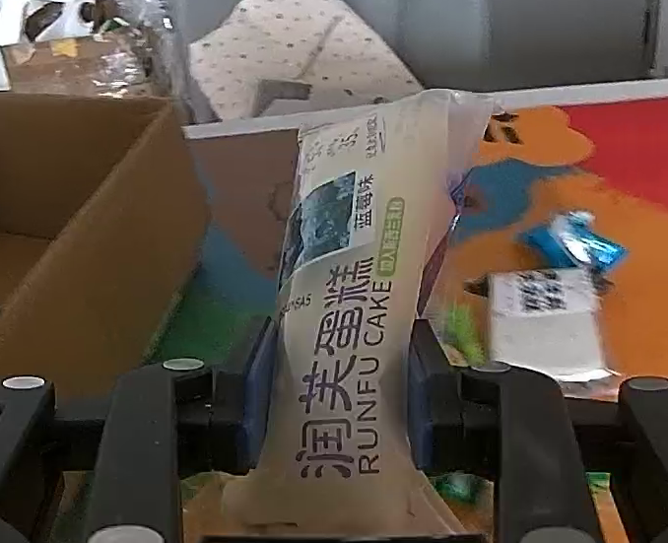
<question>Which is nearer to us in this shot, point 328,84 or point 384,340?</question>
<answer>point 384,340</answer>
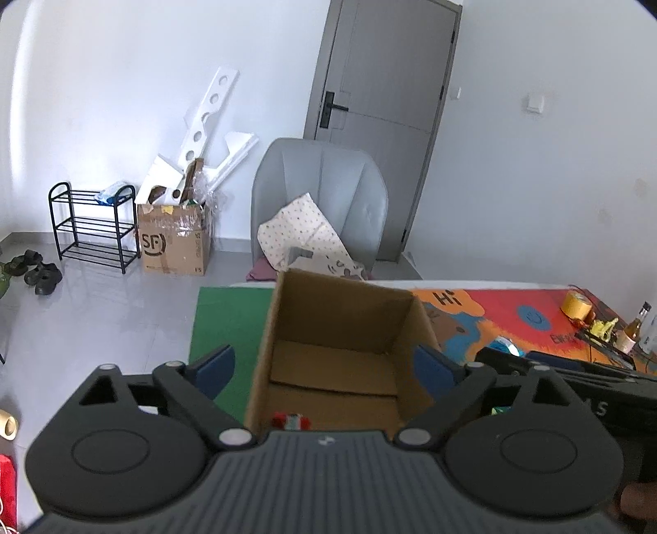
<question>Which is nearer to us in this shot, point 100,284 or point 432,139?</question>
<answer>point 100,284</answer>
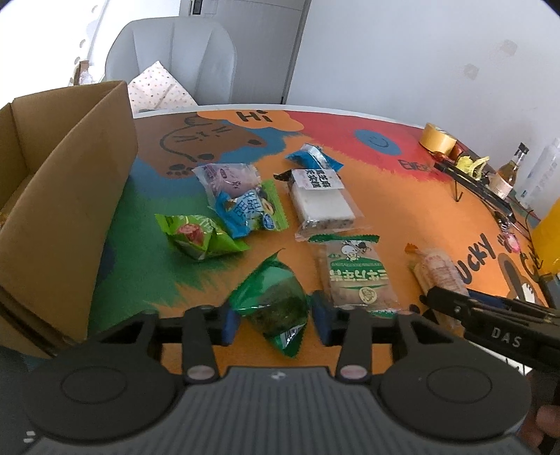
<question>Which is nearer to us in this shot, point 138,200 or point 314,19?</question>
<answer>point 138,200</answer>
